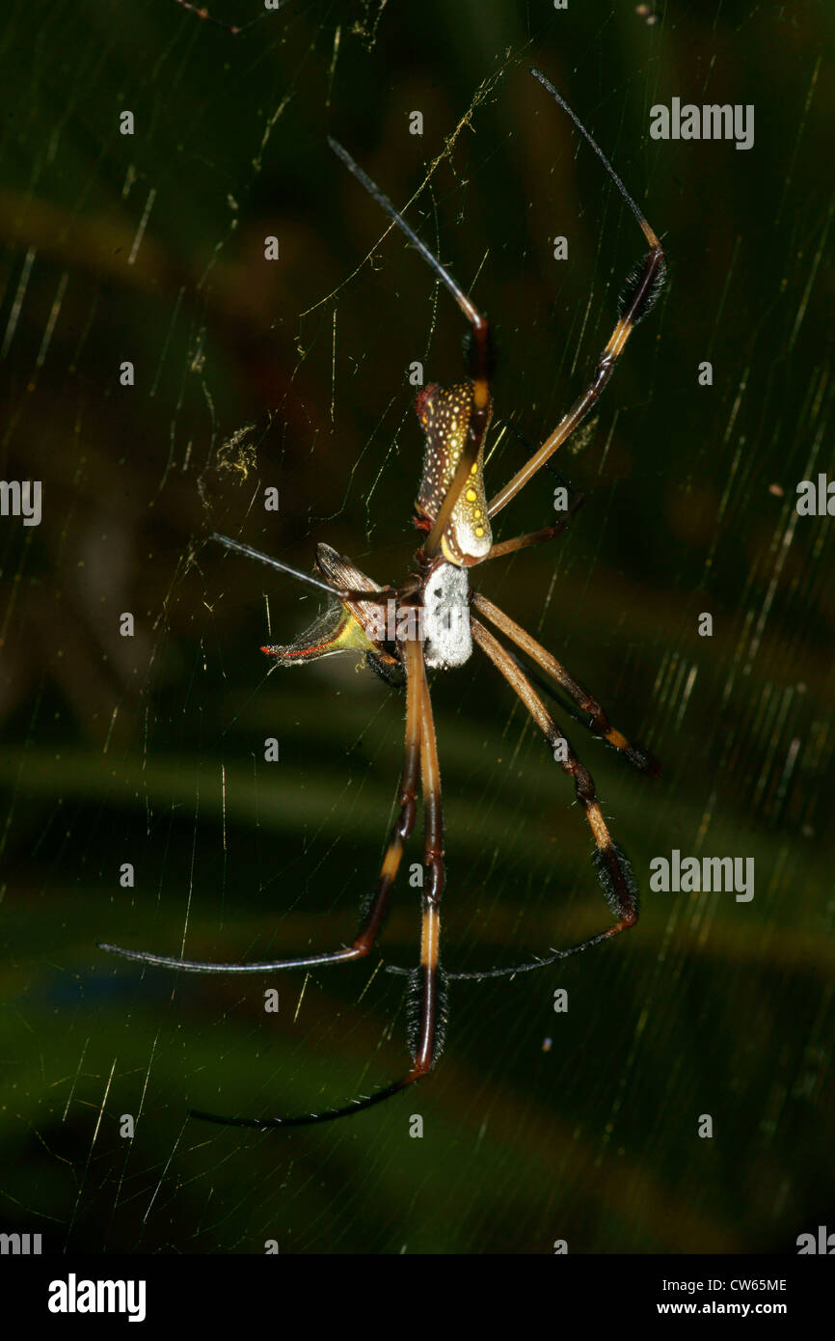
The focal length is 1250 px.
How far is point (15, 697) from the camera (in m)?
0.128
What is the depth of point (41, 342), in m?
0.104
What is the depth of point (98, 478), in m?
0.119
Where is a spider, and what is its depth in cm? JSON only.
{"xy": [446, 640], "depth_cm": 12.5}
